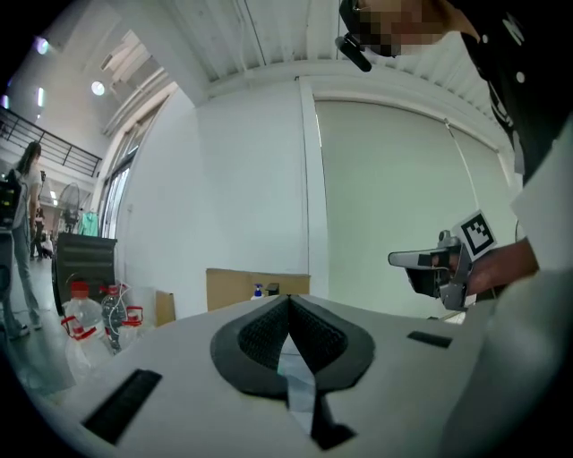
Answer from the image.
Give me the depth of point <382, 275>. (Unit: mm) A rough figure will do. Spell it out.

seven hundred fifteen millimetres

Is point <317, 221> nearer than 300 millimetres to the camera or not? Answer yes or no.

no

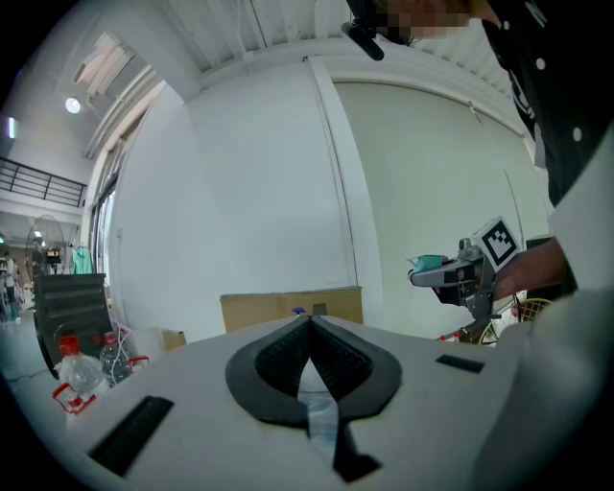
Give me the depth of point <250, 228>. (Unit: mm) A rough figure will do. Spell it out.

six hundred eighteen millimetres

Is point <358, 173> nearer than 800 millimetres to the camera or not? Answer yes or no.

yes

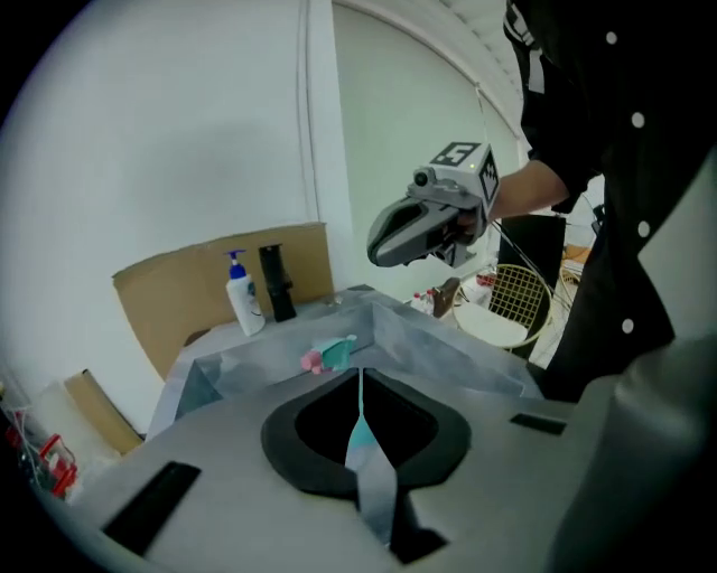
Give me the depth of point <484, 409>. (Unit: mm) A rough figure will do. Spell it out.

two hundred nine millimetres

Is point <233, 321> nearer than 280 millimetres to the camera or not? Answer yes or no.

no

